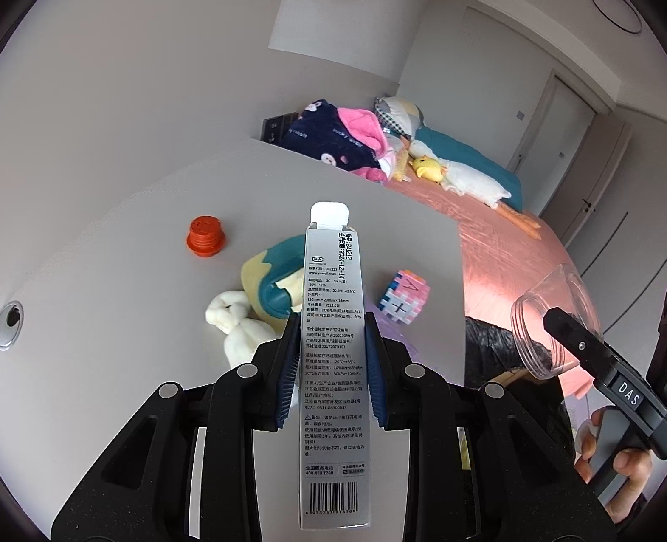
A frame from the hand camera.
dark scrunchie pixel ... Not in frame
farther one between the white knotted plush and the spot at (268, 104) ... The spot at (268, 104)
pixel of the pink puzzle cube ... (404, 295)
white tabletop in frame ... Yes
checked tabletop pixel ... Not in this picture
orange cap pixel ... (205, 236)
